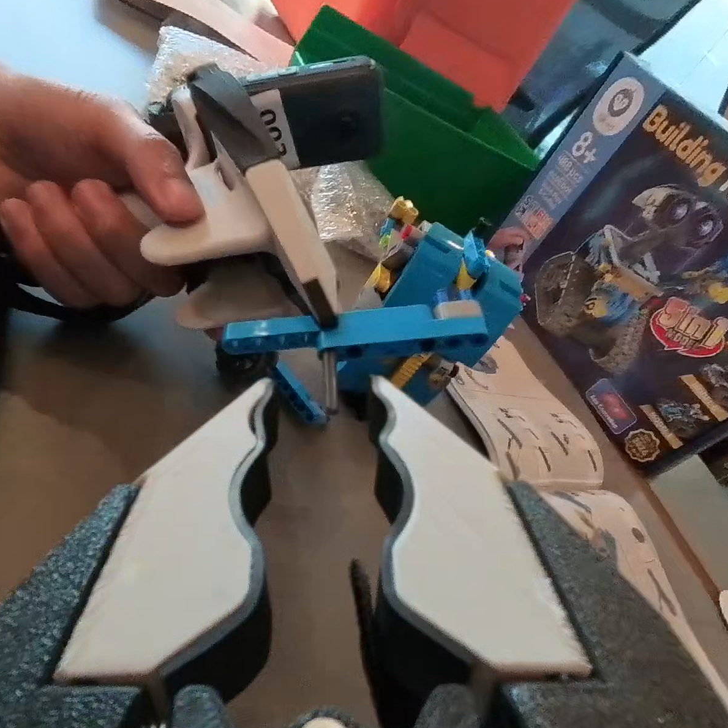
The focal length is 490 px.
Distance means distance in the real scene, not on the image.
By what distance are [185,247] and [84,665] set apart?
0.15 m

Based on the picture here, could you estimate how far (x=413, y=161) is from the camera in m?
0.56

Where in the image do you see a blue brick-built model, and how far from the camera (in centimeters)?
[442,285], 26.3 centimeters

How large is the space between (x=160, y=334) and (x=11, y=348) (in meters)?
0.07

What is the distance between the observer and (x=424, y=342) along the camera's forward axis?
16.6cm

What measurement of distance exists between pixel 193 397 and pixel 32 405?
7.6 cm

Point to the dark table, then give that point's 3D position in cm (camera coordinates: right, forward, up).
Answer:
[98, 418], at (-12.6, 22.2, -2.7)

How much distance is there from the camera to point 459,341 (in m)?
0.17

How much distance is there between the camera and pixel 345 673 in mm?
198

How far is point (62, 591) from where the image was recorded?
0.07 meters

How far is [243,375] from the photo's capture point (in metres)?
0.28

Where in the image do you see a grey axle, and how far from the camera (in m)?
(330, 379), 0.161 m

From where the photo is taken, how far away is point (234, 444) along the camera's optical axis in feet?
0.33

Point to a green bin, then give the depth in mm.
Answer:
(429, 132), 541 mm

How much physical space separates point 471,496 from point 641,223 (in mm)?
484

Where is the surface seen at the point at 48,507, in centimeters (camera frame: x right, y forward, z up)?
(-12.7, 18.2, -5.8)

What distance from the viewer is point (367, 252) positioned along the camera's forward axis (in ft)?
1.53

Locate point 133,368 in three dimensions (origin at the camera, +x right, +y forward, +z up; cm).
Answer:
(-12.2, 25.2, -0.4)

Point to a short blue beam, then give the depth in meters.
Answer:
(299, 399), 0.283 meters

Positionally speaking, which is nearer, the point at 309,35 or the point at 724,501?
the point at 724,501

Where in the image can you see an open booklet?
[537,450]
